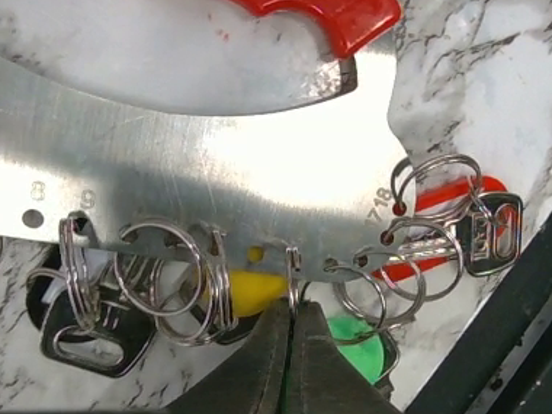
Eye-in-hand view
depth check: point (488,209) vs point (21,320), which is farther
point (488,209)
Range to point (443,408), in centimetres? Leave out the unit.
17.8
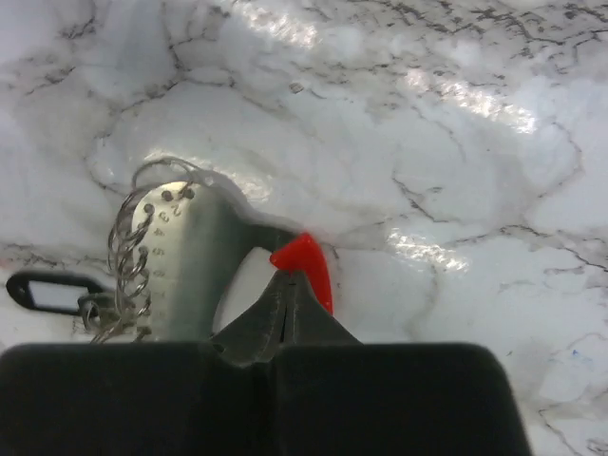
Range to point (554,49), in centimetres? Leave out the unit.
12.7
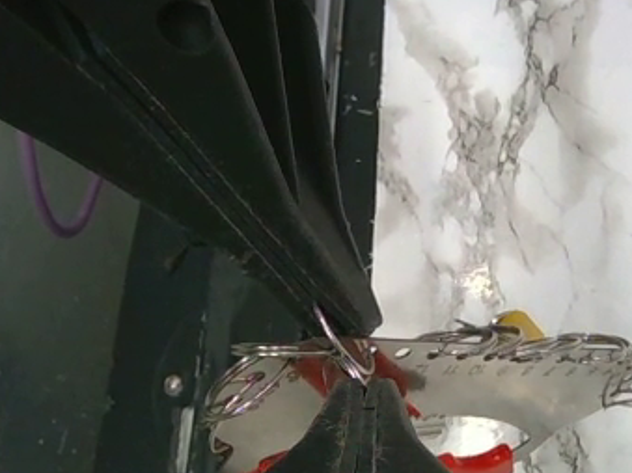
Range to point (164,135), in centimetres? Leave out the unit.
13.3
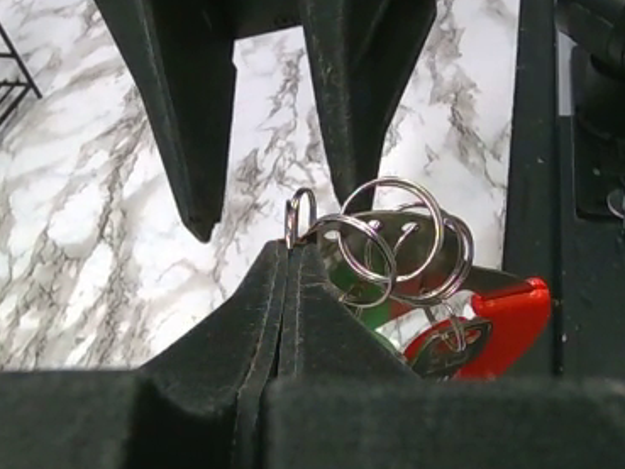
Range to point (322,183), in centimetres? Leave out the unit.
52.4
